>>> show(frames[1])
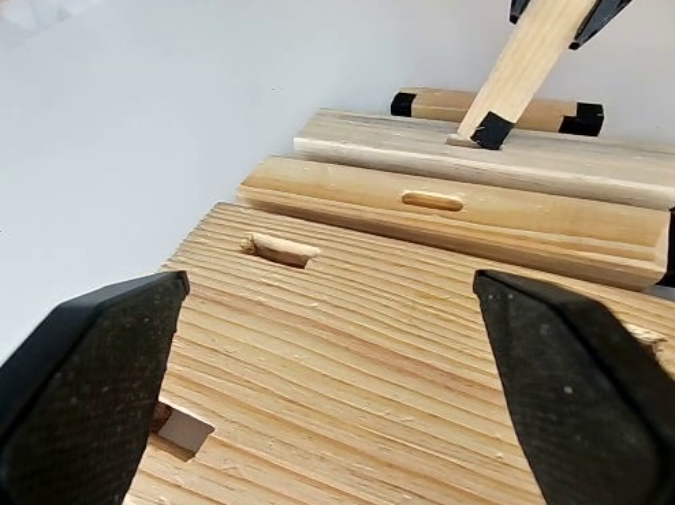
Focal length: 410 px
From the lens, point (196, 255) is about 0.19 m away.
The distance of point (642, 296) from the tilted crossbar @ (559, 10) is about 0.13 m.
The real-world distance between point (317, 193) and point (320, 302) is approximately 0.07 m.
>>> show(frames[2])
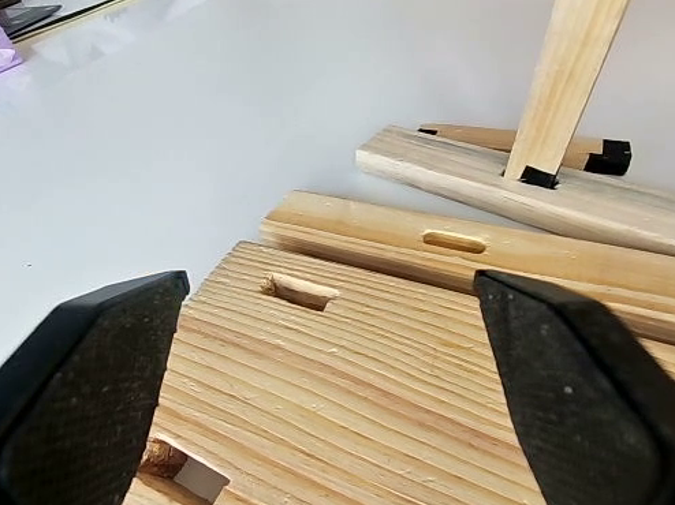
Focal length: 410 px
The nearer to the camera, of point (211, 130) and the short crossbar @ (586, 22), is the short crossbar @ (586, 22).
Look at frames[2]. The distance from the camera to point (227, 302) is 0.19 m.
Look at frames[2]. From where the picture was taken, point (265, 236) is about 0.23 m away.
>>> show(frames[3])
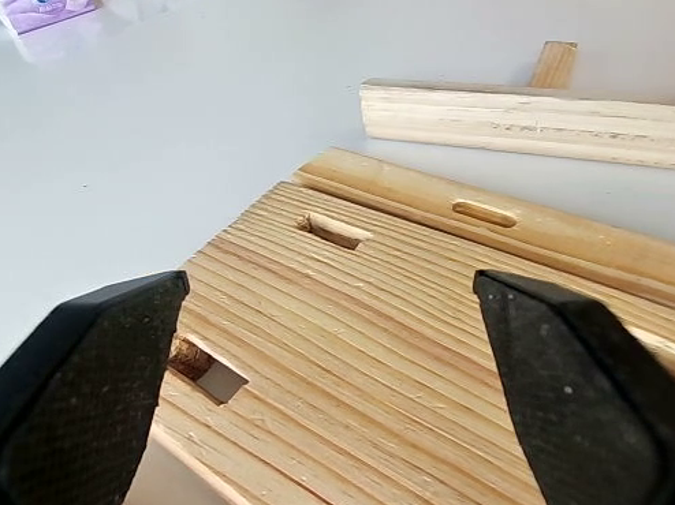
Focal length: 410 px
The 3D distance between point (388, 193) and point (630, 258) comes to 0.11 m.
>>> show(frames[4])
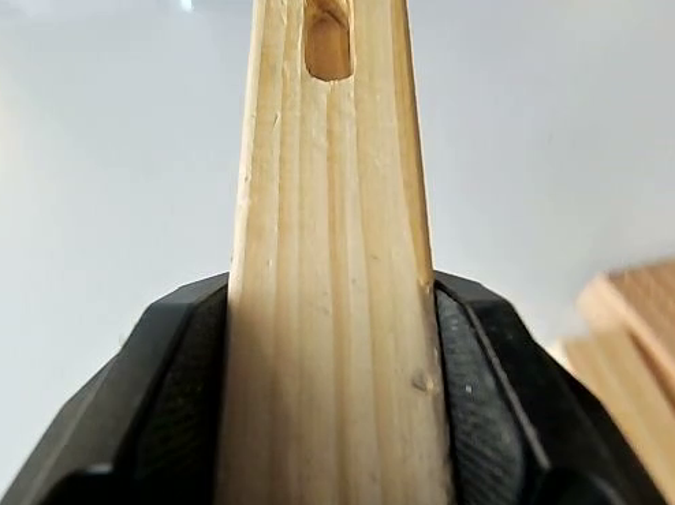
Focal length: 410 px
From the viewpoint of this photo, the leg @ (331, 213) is 0.09 m away.
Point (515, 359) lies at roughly 0.06 m from the camera.
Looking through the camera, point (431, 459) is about 0.07 m away.
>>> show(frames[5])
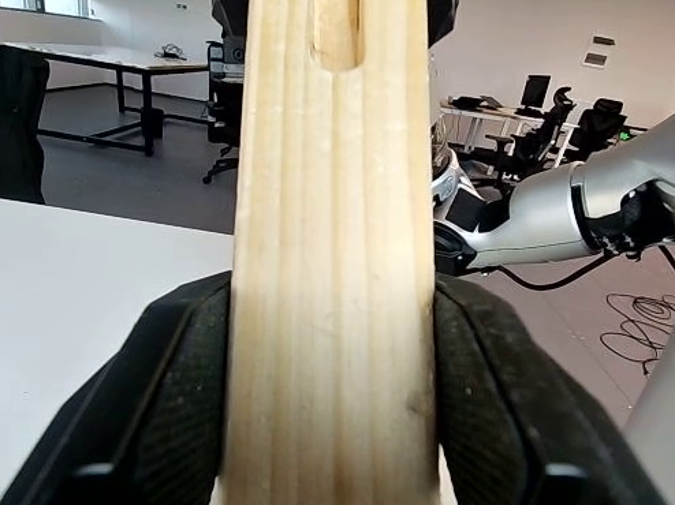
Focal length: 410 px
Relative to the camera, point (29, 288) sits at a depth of 0.47 m.
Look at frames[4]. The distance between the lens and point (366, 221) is 0.09 m.
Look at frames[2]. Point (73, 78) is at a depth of 0.50 m.
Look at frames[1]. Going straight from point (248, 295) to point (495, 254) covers 0.11 m.
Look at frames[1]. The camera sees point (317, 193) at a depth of 0.22 m.
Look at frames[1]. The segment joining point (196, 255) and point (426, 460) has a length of 0.13 m.
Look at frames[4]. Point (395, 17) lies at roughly 0.11 m from the camera.
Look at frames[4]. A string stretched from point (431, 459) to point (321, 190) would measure 0.05 m.
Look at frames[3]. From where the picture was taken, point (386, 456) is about 0.13 m away.
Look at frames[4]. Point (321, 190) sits 0.09 m from the camera.
